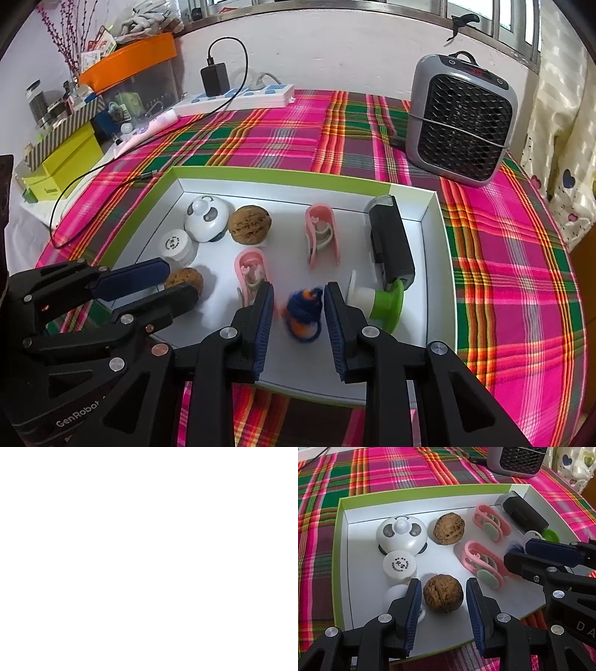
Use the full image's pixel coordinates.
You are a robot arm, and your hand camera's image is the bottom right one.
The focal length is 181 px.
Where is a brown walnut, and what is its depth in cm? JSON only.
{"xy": [442, 593], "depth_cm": 11.8}
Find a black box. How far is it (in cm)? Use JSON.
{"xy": [525, 513], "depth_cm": 19.4}
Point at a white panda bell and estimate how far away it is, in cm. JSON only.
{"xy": [401, 534], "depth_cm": 15.3}
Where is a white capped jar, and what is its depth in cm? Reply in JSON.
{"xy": [399, 565], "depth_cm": 13.2}
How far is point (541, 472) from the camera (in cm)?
37.9
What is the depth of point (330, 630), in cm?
6.3
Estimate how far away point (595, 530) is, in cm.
25.4
